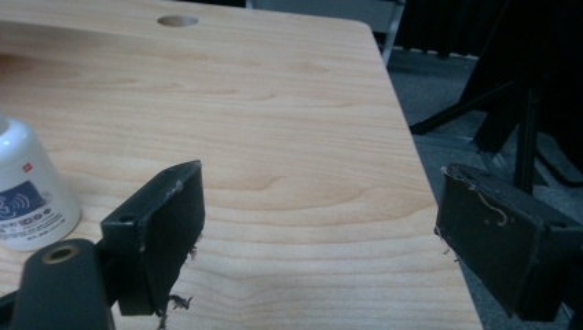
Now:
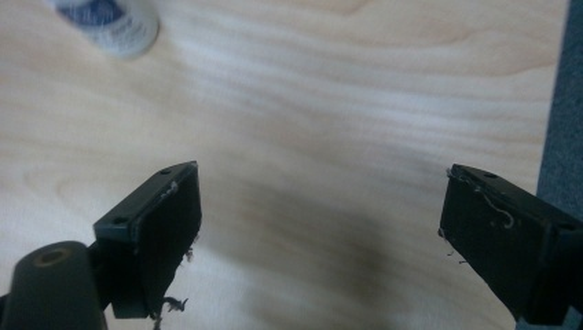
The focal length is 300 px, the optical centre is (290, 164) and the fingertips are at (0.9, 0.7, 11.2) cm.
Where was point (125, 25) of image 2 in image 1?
[41, 213]
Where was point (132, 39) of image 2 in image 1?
[47, 227]
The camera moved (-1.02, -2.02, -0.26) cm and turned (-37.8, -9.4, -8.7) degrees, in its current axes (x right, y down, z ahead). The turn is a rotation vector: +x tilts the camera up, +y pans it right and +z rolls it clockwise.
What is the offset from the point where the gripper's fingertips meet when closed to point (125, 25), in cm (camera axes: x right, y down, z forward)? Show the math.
In image 1: (41, 213)
Lens distortion: small
Without the rotation = (41, 213) rotated by (37.8, 9.4, 8.7) degrees = (96, -31)
Shift in y = -31 - 25 = -56 px
Pixels from centre = -31 - 164 = -195 px
Depth = (focal length * move down - pixels from centre * move ahead) / shift = (300 * (-2.02) - (-195) * (-0.26)) / (-56) = (-606 - 50.7) / (-56) = -656.7 / (-56) = 11.7 cm
Right of the camera = (x - centre x) * depth / focal length = (125 - 290) * 11.7 / 300 = -6.4 cm
Down from the camera = (y - centre y) * depth / focal length = (25 - 164) * 11.7 / 300 = -5.4 cm
From the fingertips = (right, down, depth) - fingertips = (-6.4, -5.4, 11.7) - (0.9, 0.7, 11.2) = (-7.3, -6.1, 0.5) cm
Between the fingers? no
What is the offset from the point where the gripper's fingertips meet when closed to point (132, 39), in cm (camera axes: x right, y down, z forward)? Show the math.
In image 1: (47, 227)
Lens distortion: small
Without the rotation = (47, 227) rotated by (37.8, 9.4, 8.7) degrees = (106, -14)
Shift in y = -14 - 39 = -53 px
Pixels from centre = -14 - 164 = -178 px
Depth = (focal length * move down - pixels from centre * move ahead) / shift = (300 * (-2.02) - (-178) * (-0.26)) / (-53) = (-606 - 46.28) / (-53) = -652.28 / (-53) = 12.3 cm
Right of the camera = (x - centre x) * depth / focal length = (132 - 290) * 12.3 / 300 = -6.5 cm
Down from the camera = (y - centre y) * depth / focal length = (39 - 164) * 12.3 / 300 = -5.1 cm
From the fingertips = (right, down, depth) - fingertips = (-6.5, -5.1, 12.3) - (0.9, 0.7, 11.2) = (-7.4, -5.8, 1.1) cm
Between the fingers? no
